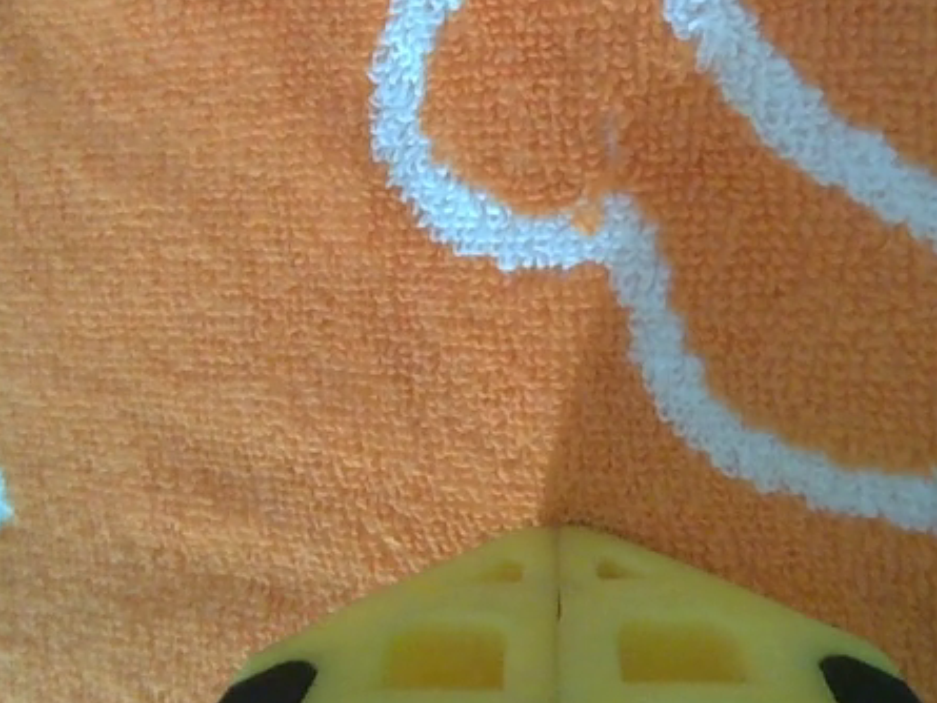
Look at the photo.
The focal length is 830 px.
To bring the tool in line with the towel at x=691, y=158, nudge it right.
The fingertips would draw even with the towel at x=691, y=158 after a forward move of 13 mm.
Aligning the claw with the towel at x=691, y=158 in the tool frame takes 13 mm right and 44 mm up.
